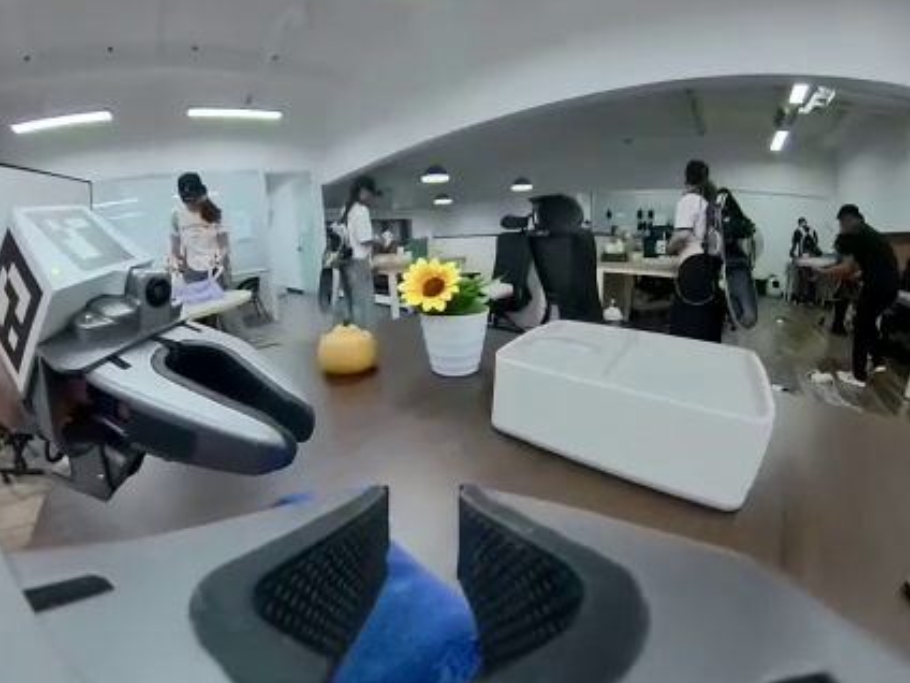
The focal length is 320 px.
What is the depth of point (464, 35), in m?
2.559
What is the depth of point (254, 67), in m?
3.283
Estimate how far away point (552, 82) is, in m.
2.201
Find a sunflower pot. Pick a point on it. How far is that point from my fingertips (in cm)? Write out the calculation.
Where the fingertips would meet: pixel (406, 484), depth ≈ 10.7 cm
Sunflower pot: pixel (456, 340), depth ≈ 47.6 cm
Forward = object depth − fingertip depth = 47.6 − 10.7 = 36.9 cm
Right of the fingertips ≈ 5.0 cm
Down from the fingertips ≈ -4.0 cm
Total distance = √(forward² + right² + down²) = √(36.9² + 5.0² + (-4.0)²) = 37.5 cm
